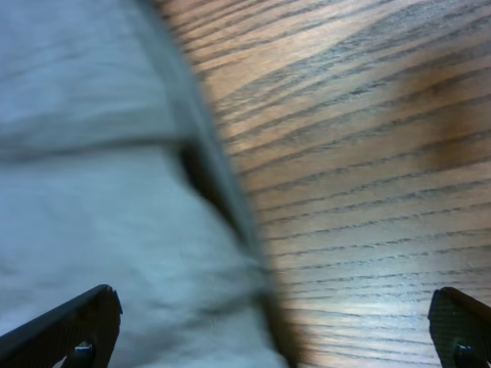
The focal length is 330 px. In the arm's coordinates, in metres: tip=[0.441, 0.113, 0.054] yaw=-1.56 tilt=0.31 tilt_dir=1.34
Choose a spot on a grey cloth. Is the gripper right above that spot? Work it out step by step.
Grey cloth: pixel (80, 214)
Going straight down, the gripper lands at: (315, 215)
Error right in the picture ≈ -0.139 m
Error up in the picture ≈ -0.019 m
Picture right, in the arm's axes = (cos(yaw), sin(yaw)) = (cos(-1.56), sin(-1.56)) = (0.011, -1.000)
Picture up, in the arm's axes = (-sin(yaw), cos(yaw)) = (1.000, 0.011)
Move = error right * picture right + error up * picture up = -0.139 * (0.011, -1.000) + (-0.019) * (1.000, 0.011) = (-0.021, 0.139) m
Target = tip + move = (0.441, 0.113) + (-0.021, 0.139) = (0.420, 0.252) m
Distance to move = sqrt((-0.021)^2 + 0.139^2) = 0.141 m
Lined up (within 0.02 m)? 0.141 >= 0.02, so no
